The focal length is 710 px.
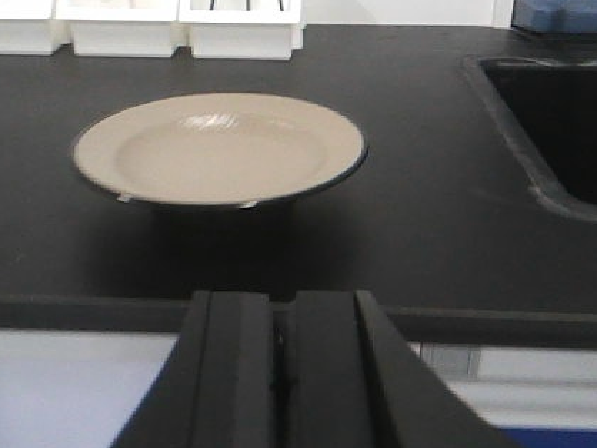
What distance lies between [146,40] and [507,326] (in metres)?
0.645

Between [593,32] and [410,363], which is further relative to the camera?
[593,32]

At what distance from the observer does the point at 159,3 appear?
1.037 metres

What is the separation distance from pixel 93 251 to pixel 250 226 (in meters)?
0.112

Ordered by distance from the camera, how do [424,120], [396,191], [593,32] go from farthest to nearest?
1. [593,32]
2. [424,120]
3. [396,191]

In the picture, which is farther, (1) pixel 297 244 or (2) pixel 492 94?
(2) pixel 492 94

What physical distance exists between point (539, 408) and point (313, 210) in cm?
20.6

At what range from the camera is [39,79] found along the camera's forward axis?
2.717 feet

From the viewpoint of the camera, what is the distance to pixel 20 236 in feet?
1.667

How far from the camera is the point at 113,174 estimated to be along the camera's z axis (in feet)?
1.661

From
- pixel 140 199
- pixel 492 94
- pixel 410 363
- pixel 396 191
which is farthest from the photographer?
pixel 492 94

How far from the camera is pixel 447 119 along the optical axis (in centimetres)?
72.3

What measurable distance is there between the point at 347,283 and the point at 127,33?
0.582m

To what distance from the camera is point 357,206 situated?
0.554 metres

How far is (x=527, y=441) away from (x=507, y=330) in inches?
4.35

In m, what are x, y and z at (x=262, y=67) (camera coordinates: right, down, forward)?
(-0.046, -0.198, 0.882)

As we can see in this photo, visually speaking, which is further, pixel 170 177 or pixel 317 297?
pixel 170 177

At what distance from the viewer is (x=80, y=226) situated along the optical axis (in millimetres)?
521

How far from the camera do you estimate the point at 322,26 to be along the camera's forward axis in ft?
3.540

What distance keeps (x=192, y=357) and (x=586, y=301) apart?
394mm

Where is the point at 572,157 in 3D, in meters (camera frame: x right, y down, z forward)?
(0.363, -0.089, 0.950)

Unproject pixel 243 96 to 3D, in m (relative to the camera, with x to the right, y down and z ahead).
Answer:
(-0.049, -0.115, 0.628)

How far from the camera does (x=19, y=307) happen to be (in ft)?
1.454
